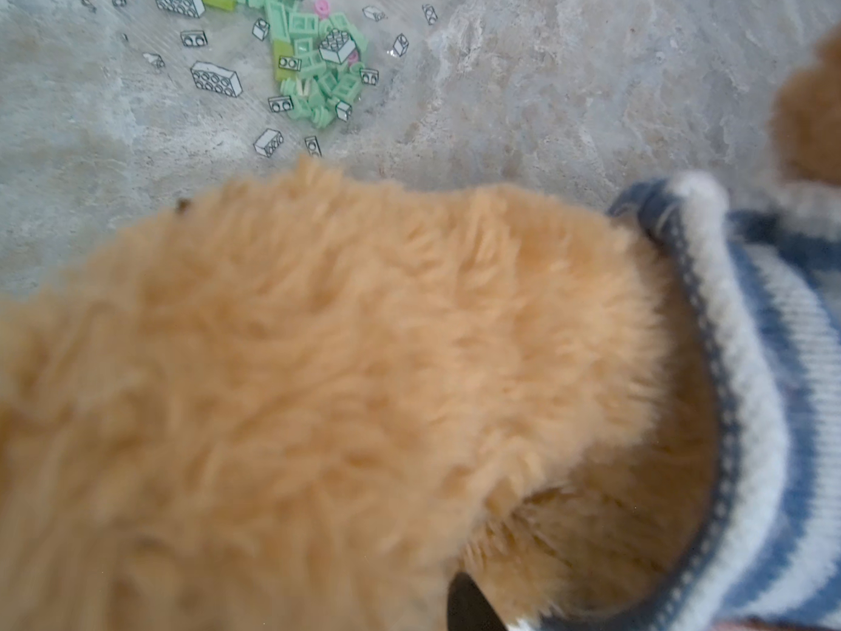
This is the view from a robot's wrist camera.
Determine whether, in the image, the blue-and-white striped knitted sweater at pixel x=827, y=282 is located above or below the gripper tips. above
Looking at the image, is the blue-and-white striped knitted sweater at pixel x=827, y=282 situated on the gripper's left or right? right
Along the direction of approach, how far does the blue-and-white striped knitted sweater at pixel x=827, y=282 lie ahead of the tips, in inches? 0.5 in
